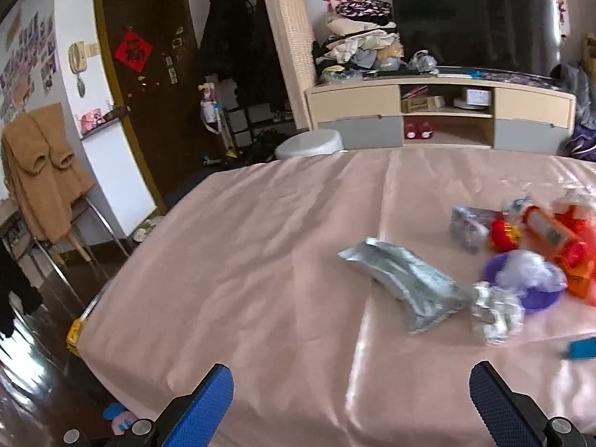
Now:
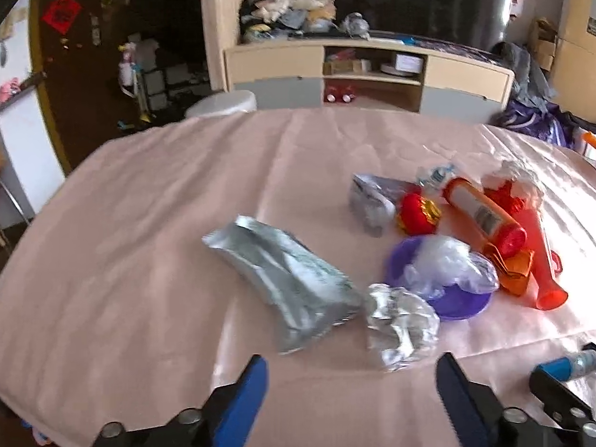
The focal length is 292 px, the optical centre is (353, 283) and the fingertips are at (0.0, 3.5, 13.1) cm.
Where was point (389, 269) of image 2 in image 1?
[485, 276]
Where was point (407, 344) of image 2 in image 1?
[502, 323]
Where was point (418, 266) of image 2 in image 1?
[506, 273]
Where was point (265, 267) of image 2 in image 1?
[395, 273]
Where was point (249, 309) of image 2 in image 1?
[382, 303]
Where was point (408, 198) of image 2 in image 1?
[496, 224]
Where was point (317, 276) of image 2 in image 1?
[434, 280]
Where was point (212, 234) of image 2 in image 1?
[345, 251]
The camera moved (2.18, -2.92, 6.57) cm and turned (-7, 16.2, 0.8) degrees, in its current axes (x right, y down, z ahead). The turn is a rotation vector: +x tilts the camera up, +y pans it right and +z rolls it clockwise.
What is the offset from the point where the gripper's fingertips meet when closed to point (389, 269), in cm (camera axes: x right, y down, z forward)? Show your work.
Same point in image 1: (485, 276)
Lens distortion: small
With the camera's turn undone = (485, 276) rotated by (7, -16.2, -0.8) degrees = (395, 241)
Shift in y = 241 - 269 = -28 px
Pixels from centre = 241 - 283 = -42 px
Depth = (focal length · move down - pixels from centre · move ahead) / shift = (292 · (-2.92) - (-42) · 6.57) / (-28) = (-852.64 - (-275.94)) / (-28) = -576.7 / (-28) = 20.6 cm
Right of the camera = (x - centre x) · depth / focal length = (389 - 353) · 20.6 / 292 = 2.5 cm
Down from the camera = (y - centre y) · depth / focal length = (269 - 283) · 20.6 / 292 = -1.0 cm
From the fingertips = (right, down, depth) - fingertips = (2.5, -1.0, 20.6) - (0.0, 3.5, 13.1) = (2.5, -4.5, 7.5) cm
Would closing now pinch that exact spot? no
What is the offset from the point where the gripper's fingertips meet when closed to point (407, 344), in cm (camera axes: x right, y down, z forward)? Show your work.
Same point in image 1: (502, 323)
Lens distortion: large, but it has little effect on this depth
With the camera's turn undone = (502, 323) rotated by (7, -16.2, -0.8) degrees = (408, 284)
Shift in y = 284 - 344 = -60 px
Pixels from centre = 284 - 283 = 1 px
Depth = (focal length · move down - pixels from centre · move ahead) / shift = (292 · (-2.92) - 1 · 6.57) / (-60) = (-852.64 - 6.57) / (-60) = -859.21 / (-60) = 14.3 cm
Right of the camera = (x - centre x) · depth / focal length = (407 - 353) · 14.3 / 292 = 2.6 cm
Down from the camera = (y - centre y) · depth / focal length = (344 - 283) · 14.3 / 292 = 3.0 cm
From the fingertips = (right, down, depth) - fingertips = (2.6, 3.0, 14.3) - (0.0, 3.5, 13.1) = (2.6, -0.5, 1.2) cm
Would closing now pinch that exact spot? maybe
